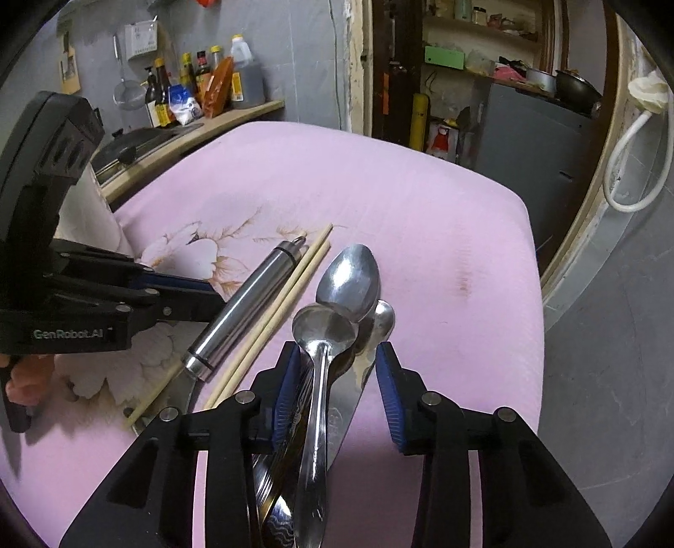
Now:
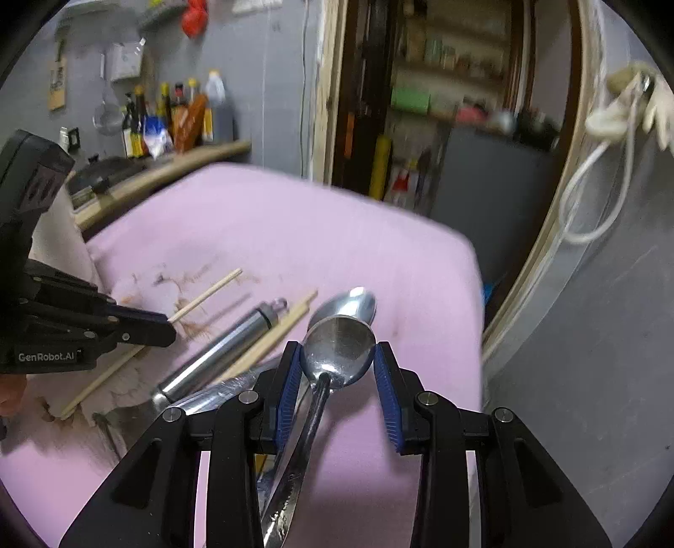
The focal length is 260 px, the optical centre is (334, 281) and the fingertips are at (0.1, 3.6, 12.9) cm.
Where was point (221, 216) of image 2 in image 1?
[260, 170]
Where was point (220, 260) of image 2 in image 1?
[263, 213]
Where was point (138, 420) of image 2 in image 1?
[167, 393]
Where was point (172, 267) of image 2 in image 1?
[208, 224]
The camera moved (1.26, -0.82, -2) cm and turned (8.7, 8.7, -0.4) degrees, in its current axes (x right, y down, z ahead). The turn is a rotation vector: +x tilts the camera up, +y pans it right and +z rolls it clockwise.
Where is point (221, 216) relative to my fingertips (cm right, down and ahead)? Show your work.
Same point in image 1: (260, 170)
Lens distortion: small
Without the rotation = (260, 170) rotated by (-8.7, -8.7, 0.4) degrees = (221, 209)
Parallax in y = 209 - 216 = -7 px, too small to triangulate
Depth by eye ~ 29.2 cm
Right of the camera ~ -13.9 cm
Down from the camera ~ -8.0 cm
From the fingertips = (right, down, depth) - fingertips = (-13.9, -8.0, 29.2) - (0.1, 3.6, 12.9) = (-14.0, -11.6, 16.3) cm
Would the fingertips close on that exact spot? no
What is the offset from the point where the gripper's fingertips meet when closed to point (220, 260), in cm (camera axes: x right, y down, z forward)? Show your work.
Same point in image 1: (263, 213)
Lens distortion: small
Without the rotation = (263, 213) rotated by (-8.7, -8.7, 0.4) degrees = (221, 251)
Parallax in y = 251 - 260 = -9 px, too small to triangulate
Depth by eye ~ 23.1 cm
Right of the camera ~ -10.9 cm
Down from the camera ~ -2.0 cm
From the fingertips = (right, down, depth) - fingertips = (-10.9, -2.0, 23.1) - (0.1, 3.6, 12.9) = (-11.0, -5.6, 10.2) cm
Would the fingertips close on that exact spot? no
